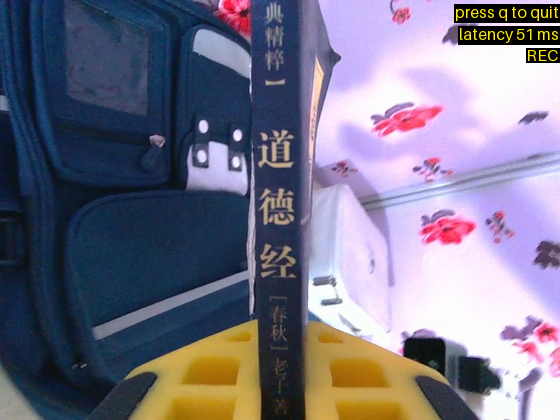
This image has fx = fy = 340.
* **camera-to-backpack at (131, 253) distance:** 280 millimetres
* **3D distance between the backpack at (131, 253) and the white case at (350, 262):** 375 millimetres
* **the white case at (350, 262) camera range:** 566 millimetres
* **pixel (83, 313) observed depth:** 240 millimetres
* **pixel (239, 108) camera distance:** 433 millimetres
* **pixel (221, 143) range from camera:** 407 millimetres
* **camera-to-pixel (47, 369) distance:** 230 millimetres
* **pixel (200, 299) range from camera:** 331 millimetres
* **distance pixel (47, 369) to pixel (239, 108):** 329 millimetres
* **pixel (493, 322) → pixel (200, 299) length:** 634 millimetres
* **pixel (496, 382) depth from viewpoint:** 234 millimetres
